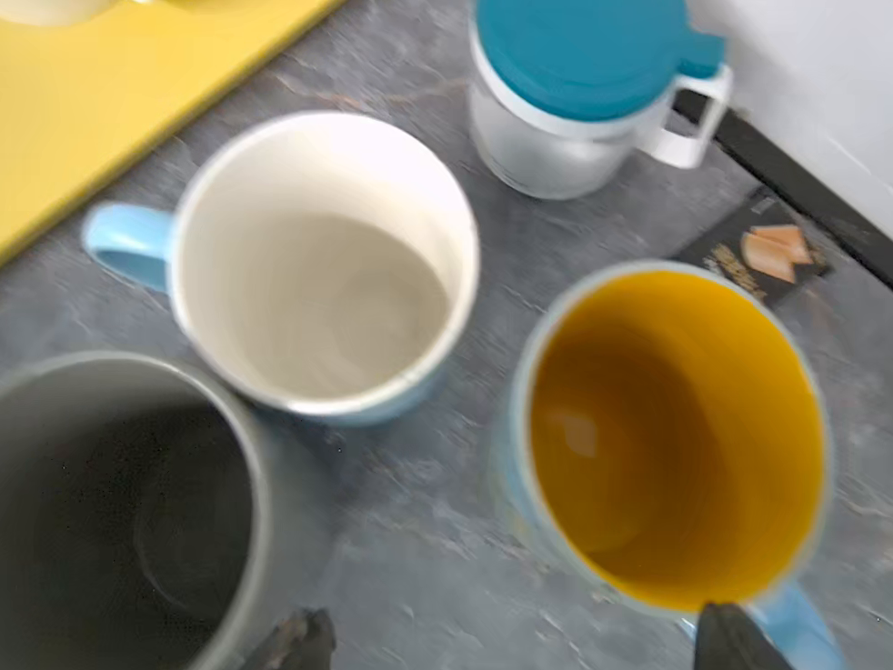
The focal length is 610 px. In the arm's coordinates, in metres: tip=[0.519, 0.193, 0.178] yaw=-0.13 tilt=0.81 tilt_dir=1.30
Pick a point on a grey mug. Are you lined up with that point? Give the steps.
Grey mug: pixel (71, 615)
Where the gripper would land, going straight down: (450, 560)
Error right in the picture ≈ -0.112 m
Error up in the picture ≈ -0.009 m
Picture right, in the arm's axes = (cos(yaw), sin(yaw)) = (cos(-0.13), sin(-0.13)) = (0.992, -0.130)
Picture up, in the arm's axes = (-sin(yaw), cos(yaw)) = (0.130, 0.992)
Move = error right × picture right + error up × picture up = -0.112 × (0.992, -0.130) + (-0.009) × (0.130, 0.992) = (-0.112, 0.006) m
Target = tip + move = (0.519, 0.193) + (-0.112, 0.006) = (0.407, 0.199) m
Distance to move = √((-0.112)² + 0.006²) = 0.112 m
Lined up (within 0.02 m)? 0.112 ≥ 0.02, so no
